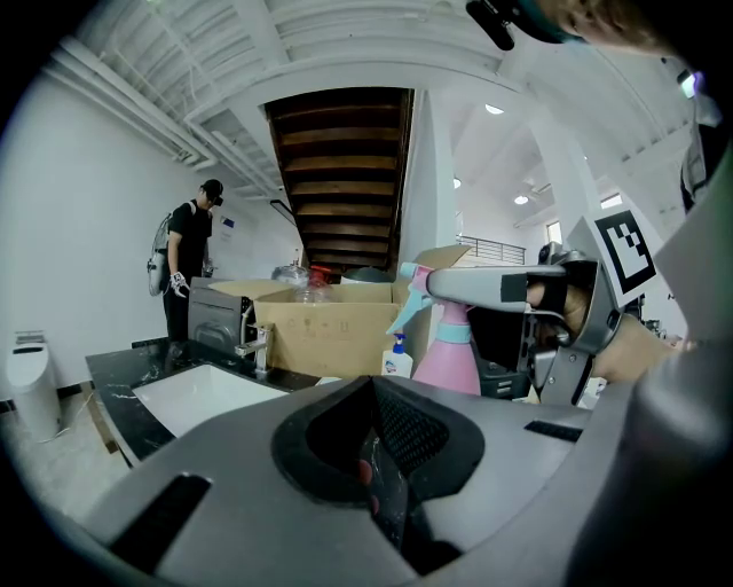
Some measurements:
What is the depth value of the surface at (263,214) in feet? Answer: 9.5 ft
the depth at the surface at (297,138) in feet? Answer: 4.1 ft
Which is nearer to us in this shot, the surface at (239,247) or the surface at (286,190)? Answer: the surface at (286,190)
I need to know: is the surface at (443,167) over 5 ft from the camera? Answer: no
